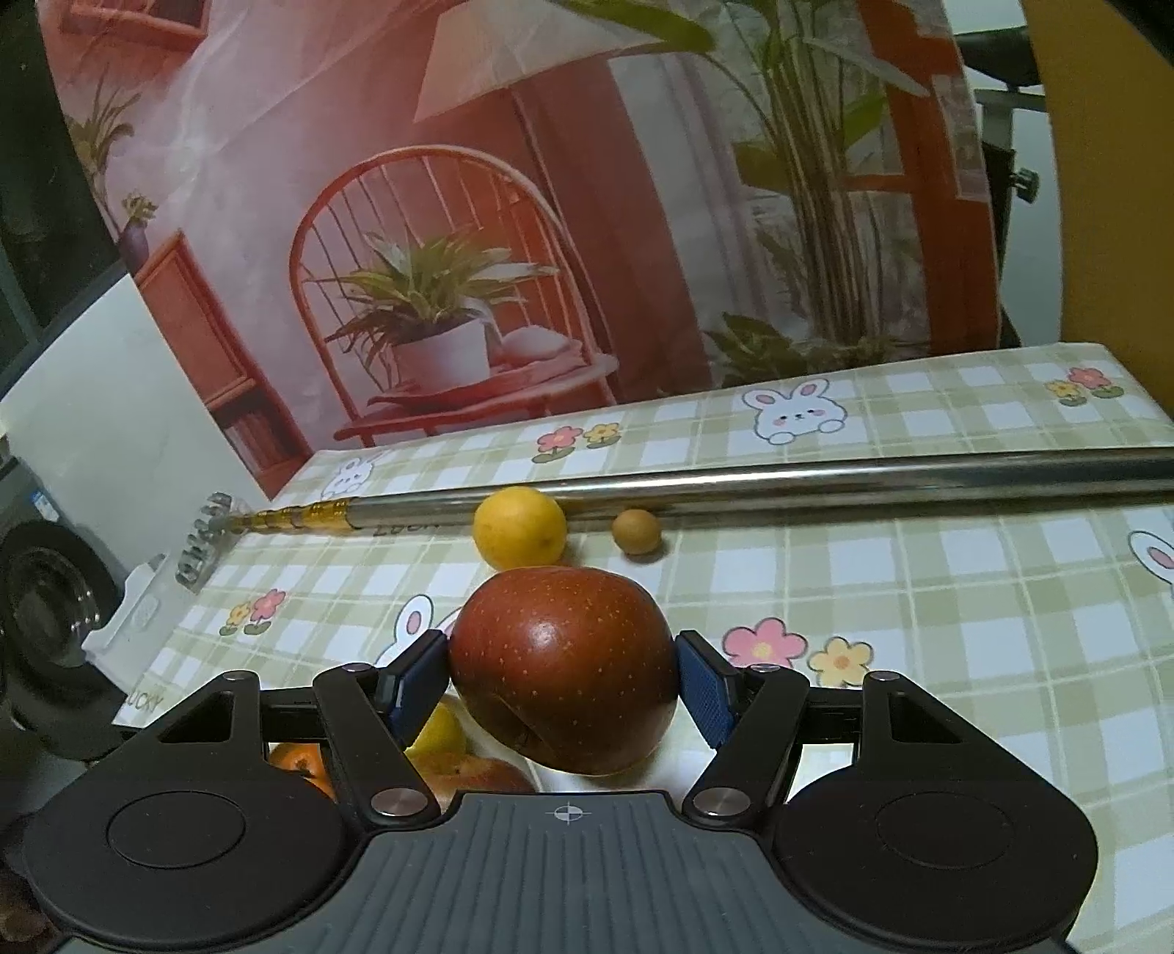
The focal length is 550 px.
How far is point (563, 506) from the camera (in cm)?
35.5
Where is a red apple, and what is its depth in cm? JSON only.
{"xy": [563, 678], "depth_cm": 11.0}
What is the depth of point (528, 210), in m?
0.544
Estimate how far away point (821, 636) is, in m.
0.234
